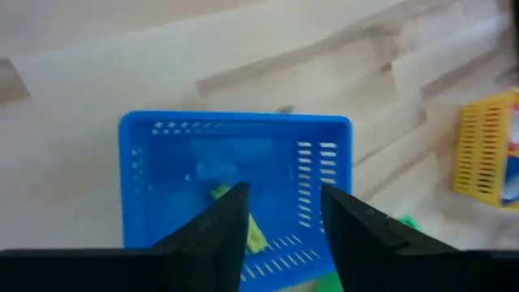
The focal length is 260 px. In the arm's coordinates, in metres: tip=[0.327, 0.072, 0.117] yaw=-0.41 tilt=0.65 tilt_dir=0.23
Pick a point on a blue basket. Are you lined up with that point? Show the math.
Blue basket: at (190, 150)
Spot straight below the gripper: (200, 175)
Gap right in the picture ≈ -0.010 m
Gap up in the picture ≈ 0.020 m
Picture right, in the arm's axes = (cos(yaw), sin(yaw)) = (cos(-0.41), sin(-0.41)) = (0.917, -0.399)
Picture up, in the arm's axes = (-sin(yaw), cos(yaw)) = (0.399, 0.917)
Move = gap right × picture right + gap up × picture up = -0.010 × (0.917, -0.399) + 0.020 × (0.399, 0.917) = (-0.001, 0.022) m
Target = tip + move = (0.327, 0.072) + (-0.001, 0.022) = (0.326, 0.094) m
Distance to move = √((-0.001)² + 0.022²) = 0.022 m
Lined up (within 0.02 m)? 0.022 ≥ 0.02, so no
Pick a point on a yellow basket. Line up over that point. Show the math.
Yellow basket: at (483, 153)
Spot straight below the gripper: (200, 175)
Gap right in the picture ≈ 0.370 m
Gap up in the picture ≈ 0.016 m
Picture right, in the arm's axes = (cos(yaw), sin(yaw)) = (cos(-0.41), sin(-0.41)) = (0.917, -0.399)
Picture up, in the arm's axes = (-sin(yaw), cos(yaw)) = (0.399, 0.917)
Move = gap right × picture right + gap up × picture up = 0.370 × (0.917, -0.399) + 0.016 × (0.399, 0.917) = (0.346, -0.133) m
Target = tip + move = (0.327, 0.072) + (0.346, -0.133) = (0.673, -0.061) m
Distance to move = √(0.346² + (-0.133)²) = 0.371 m
Lined up before moving (within 0.02 m)? 0.371 ≥ 0.02, so no
